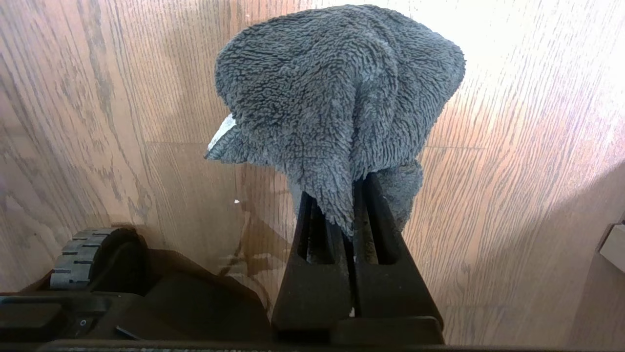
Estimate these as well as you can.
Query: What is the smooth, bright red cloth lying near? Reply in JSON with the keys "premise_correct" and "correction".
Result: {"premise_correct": false, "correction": "The cloth is grey and fluffy, not smooth and bright red."}
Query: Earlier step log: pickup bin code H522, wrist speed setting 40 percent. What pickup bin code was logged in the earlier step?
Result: The pickup bin code logged was H522.
Query: What's the range from the camera to point (503, 169)? Give it in centimeters. Leave out the unit.
Result: 52.2
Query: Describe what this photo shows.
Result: A view from above shows black gripper fingers at a fluffy grey piece of fabric over a wood-grain surface. A dark part with a ridged grey knob or wheel is at the lower left, and part of another object shows at the right edge. Light falls brightly on the upper right, with shadows elsewhere.
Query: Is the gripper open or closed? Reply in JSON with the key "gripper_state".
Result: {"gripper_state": "closed"}
